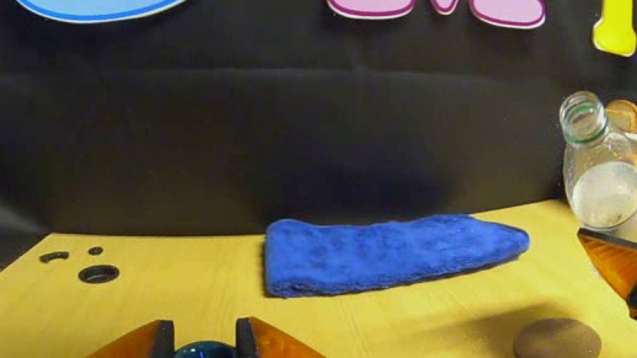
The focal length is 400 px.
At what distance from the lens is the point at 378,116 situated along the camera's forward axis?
493mm

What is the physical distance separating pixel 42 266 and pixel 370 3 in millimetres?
586

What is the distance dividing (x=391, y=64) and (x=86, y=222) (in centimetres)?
50.7

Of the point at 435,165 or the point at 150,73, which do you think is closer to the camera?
the point at 150,73

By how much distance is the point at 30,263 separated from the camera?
428 mm

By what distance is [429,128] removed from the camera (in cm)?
51.7

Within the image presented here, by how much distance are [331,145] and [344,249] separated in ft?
0.50

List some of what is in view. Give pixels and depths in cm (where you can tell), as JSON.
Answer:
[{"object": "folded blue cloth", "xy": [391, 252], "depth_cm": 49.0}, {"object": "bare brown coaster", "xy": [556, 343]}, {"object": "wooden table", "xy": [145, 302], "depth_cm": 39.0}, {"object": "bottle", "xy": [600, 174]}]

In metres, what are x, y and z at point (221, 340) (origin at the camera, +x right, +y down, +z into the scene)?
(-0.080, 0.176, 0.336)

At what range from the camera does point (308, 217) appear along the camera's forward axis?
56.0cm

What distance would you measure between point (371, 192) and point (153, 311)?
1.102 feet

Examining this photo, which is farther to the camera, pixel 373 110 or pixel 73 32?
pixel 373 110

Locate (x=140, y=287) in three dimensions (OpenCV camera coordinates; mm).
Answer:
(-205, 156, 423)

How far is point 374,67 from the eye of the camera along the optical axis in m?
0.46

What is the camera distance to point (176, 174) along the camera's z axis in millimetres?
491

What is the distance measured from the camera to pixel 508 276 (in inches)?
17.31

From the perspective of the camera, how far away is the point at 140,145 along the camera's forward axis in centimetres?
45.6

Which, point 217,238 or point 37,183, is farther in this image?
point 217,238
